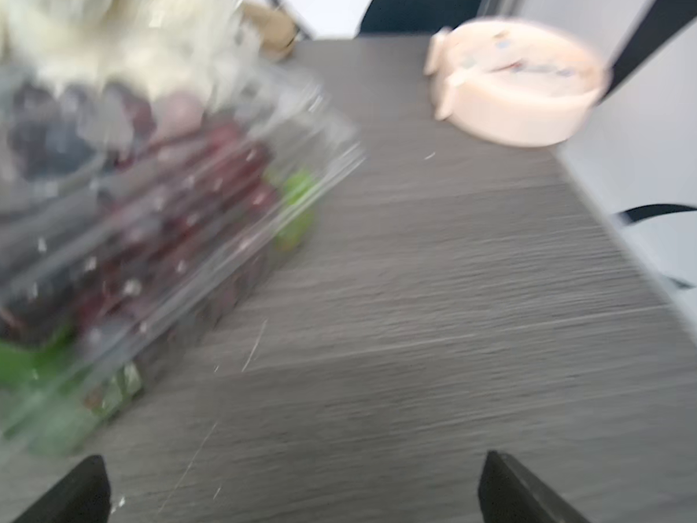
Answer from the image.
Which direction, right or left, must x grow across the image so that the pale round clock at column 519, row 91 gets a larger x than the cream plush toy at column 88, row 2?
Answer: right
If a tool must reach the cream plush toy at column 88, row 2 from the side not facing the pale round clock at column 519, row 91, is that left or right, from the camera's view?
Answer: left
